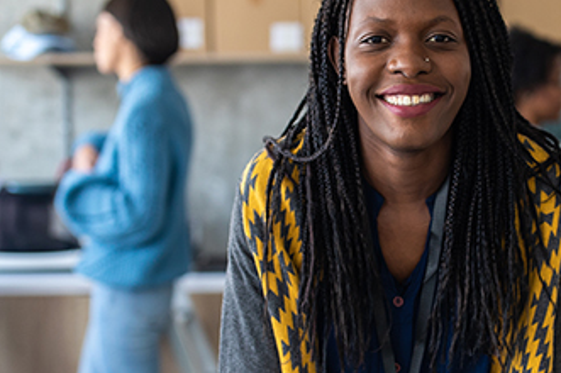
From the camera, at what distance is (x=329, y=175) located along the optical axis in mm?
1142

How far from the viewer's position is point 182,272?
2555mm

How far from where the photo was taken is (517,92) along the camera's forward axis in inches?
94.4

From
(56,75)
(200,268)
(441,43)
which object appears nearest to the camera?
(441,43)

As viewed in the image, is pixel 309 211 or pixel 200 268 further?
pixel 200 268

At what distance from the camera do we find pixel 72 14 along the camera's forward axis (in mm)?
3875

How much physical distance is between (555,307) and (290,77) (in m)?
2.85

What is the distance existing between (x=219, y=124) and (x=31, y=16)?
0.81 metres

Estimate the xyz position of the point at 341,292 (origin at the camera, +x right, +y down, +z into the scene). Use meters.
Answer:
(0.07, 0.13, 1.10)

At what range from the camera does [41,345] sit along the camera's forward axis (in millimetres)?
3082

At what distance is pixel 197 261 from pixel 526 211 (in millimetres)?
2345

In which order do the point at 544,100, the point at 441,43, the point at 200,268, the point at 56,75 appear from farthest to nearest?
the point at 56,75
the point at 200,268
the point at 544,100
the point at 441,43

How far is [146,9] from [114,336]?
859mm

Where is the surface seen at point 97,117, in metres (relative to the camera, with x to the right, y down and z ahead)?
(-0.74, -0.28, 3.90)

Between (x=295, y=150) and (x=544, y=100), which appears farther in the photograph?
(x=544, y=100)

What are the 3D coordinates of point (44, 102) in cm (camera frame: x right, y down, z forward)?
(-94, -33, 391)

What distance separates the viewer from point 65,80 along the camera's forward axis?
3.88 meters

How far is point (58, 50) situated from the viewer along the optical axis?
11.8ft

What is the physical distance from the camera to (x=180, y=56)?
3.60m

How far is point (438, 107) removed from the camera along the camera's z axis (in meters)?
1.04

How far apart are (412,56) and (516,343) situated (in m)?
0.37

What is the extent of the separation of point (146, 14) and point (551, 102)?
3.61ft

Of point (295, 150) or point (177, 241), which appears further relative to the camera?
point (177, 241)
